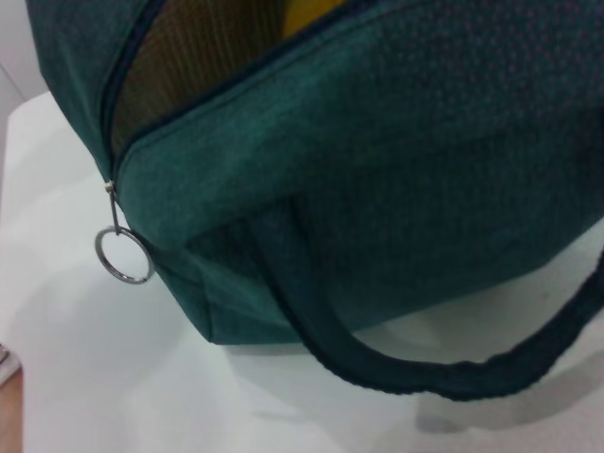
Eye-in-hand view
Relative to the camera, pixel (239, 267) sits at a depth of 190 mm.
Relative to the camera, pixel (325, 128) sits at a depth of 163 mm.
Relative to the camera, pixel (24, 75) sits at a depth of 1402 mm.
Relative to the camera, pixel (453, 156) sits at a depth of 172 mm.
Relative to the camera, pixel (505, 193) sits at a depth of 185 mm.
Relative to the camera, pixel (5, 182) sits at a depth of 564 mm.
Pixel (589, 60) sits 157 mm from the camera.
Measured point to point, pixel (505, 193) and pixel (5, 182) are 514 mm apart.
